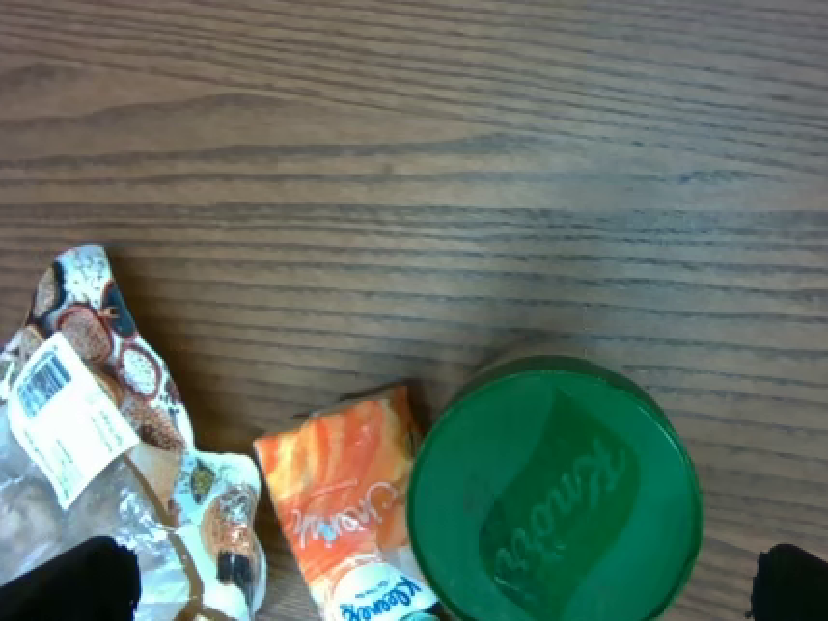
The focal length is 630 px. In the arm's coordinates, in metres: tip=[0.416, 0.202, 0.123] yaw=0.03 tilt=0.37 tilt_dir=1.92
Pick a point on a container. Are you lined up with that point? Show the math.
Container: at (554, 504)
Where the gripper would land: (482, 486)
Gap right in the picture ≈ 0.015 m
Gap up in the picture ≈ -0.003 m
Picture right, in the arm's axes = (cos(yaw), sin(yaw)) = (cos(0.03), sin(0.03)) = (1.000, 0.030)
Picture up, in the arm's axes = (-sin(yaw), cos(yaw)) = (-0.030, 1.000)
Move = gap right * picture right + gap up * picture up = 0.015 * (1.000, 0.030) + (-0.003) * (-0.030, 1.000) = (0.015, -0.003) m
Target = tip + move = (0.416, 0.202) + (0.015, -0.003) = (0.431, 0.199) m
Distance to move = sqrt(0.015^2 + (-0.003)^2) = 0.015 m
Lined up (within 0.02 m)? 0.015 < 0.02, so yes
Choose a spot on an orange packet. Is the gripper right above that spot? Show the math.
Orange packet: at (344, 506)
Where the gripper would land: (482, 486)
Gap right in the picture ≈ -0.049 m
Gap up in the picture ≈ -0.026 m
Picture right, in the arm's axes = (cos(yaw), sin(yaw)) = (cos(0.03), sin(0.03)) = (1.000, 0.030)
Picture up, in the arm's axes = (-sin(yaw), cos(yaw)) = (-0.030, 1.000)
Move = gap right * picture right + gap up * picture up = -0.049 * (1.000, 0.030) + (-0.026) * (-0.030, 1.000) = (-0.048, -0.027) m
Target = tip + move = (0.416, 0.202) + (-0.048, -0.027) = (0.368, 0.175) m
Distance to move = sqrt((-0.048)^2 + (-0.027)^2) = 0.055 m
Lined up (within 0.02 m)? 0.055 >= 0.02, so no
